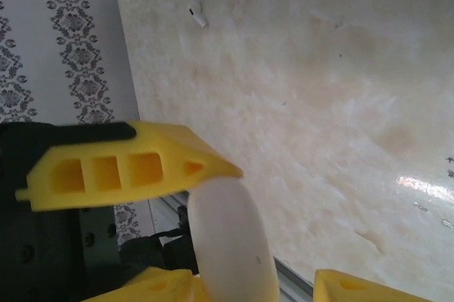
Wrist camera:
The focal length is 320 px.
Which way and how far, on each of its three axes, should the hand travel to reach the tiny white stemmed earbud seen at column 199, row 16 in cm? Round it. 6 left, 7 up and 31 forward
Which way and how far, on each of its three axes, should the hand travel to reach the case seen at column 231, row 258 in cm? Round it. 1 left, 1 up and 0 back
